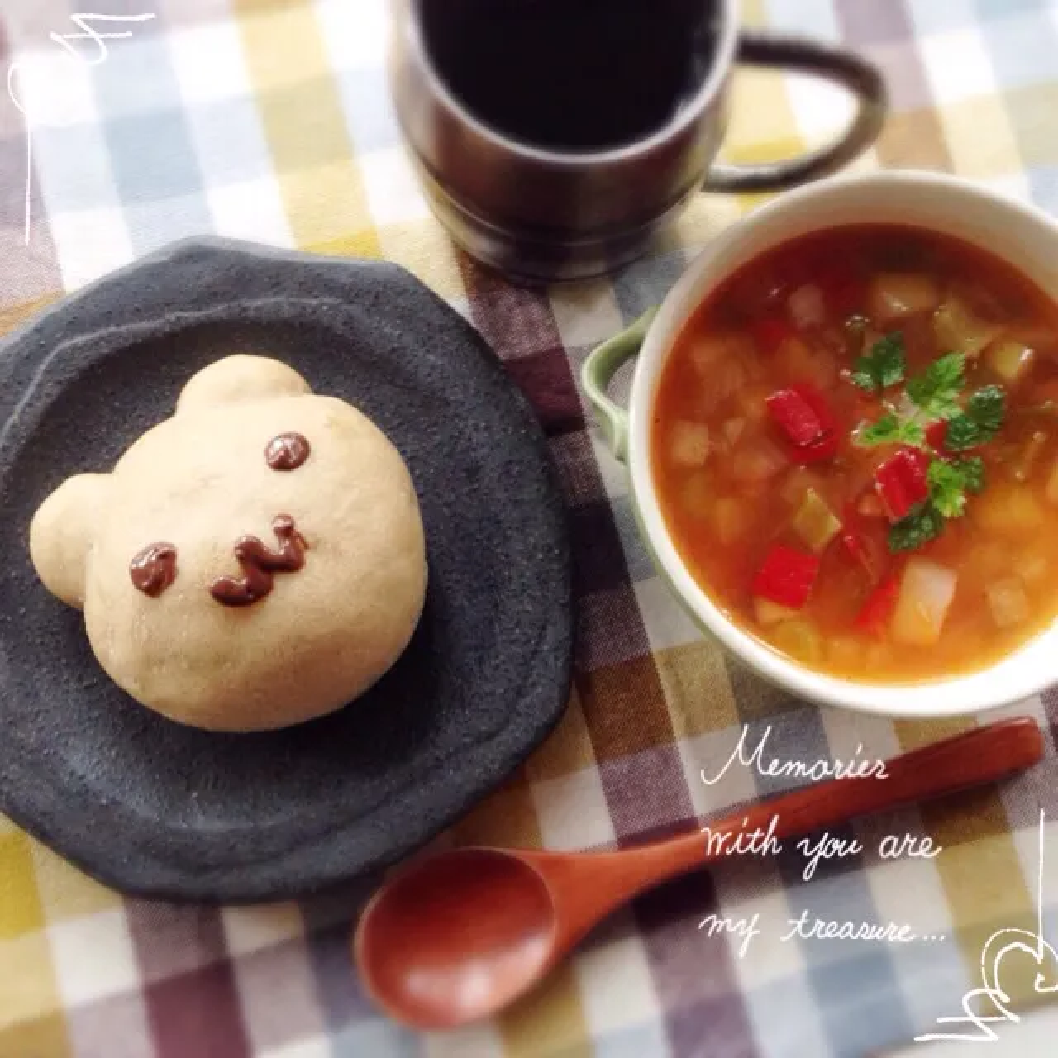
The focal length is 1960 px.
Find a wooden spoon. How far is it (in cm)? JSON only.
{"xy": [562, 896], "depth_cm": 47.9}
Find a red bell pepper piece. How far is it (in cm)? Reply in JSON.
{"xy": [903, 481], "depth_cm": 44.1}
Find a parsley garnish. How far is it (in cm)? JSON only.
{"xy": [915, 425], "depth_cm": 43.9}
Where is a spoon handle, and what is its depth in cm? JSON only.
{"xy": [799, 812], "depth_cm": 48.3}
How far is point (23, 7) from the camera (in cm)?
50.5
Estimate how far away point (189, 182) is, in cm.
50.3
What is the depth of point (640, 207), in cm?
41.5
